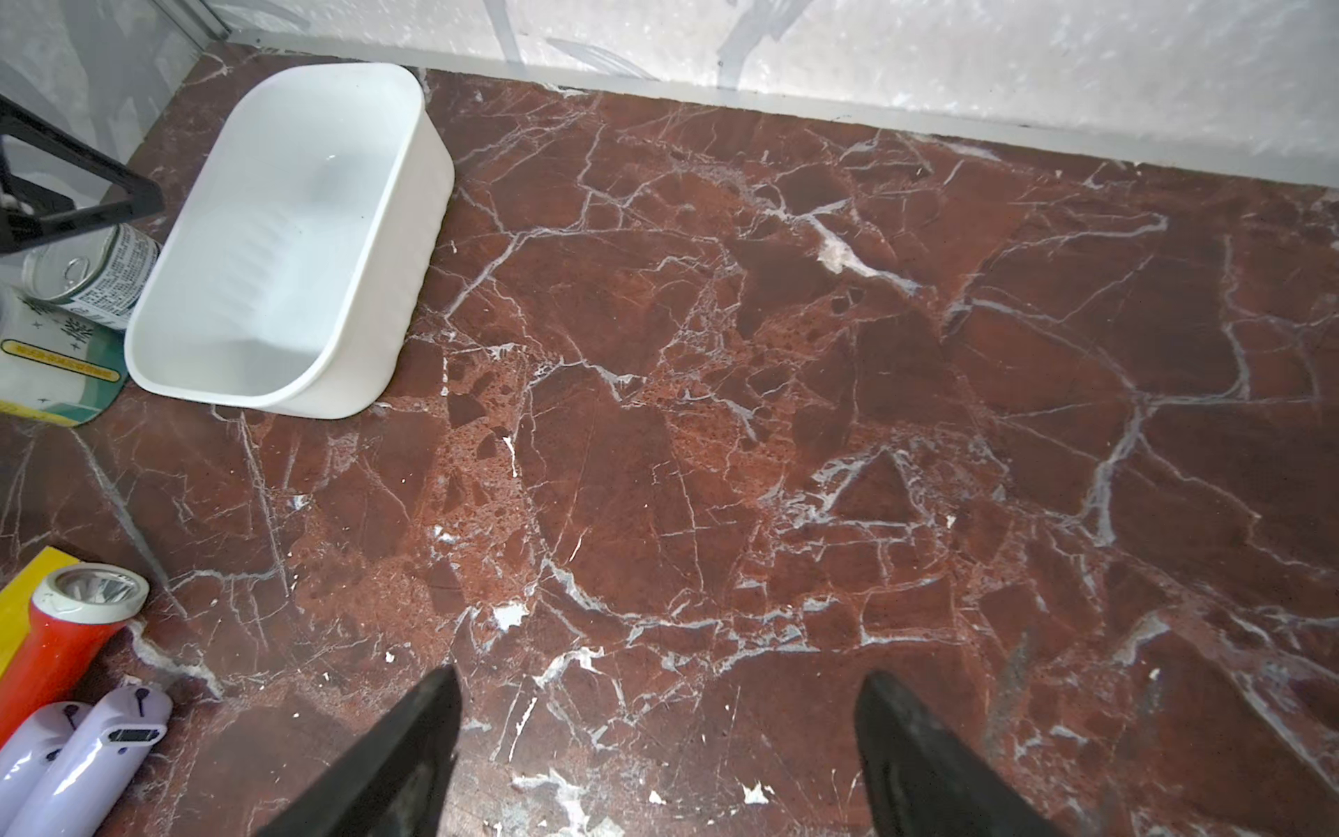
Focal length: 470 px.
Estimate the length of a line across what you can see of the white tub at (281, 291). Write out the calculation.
True size: about 16.9 cm
Edges: (187, 200), (423, 277)
Size in the image = sqrt((423 - 187)^2 + (277 - 200)^2) = 248 px
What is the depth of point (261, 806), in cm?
27.2
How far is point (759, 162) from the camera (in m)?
0.340
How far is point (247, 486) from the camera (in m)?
0.337
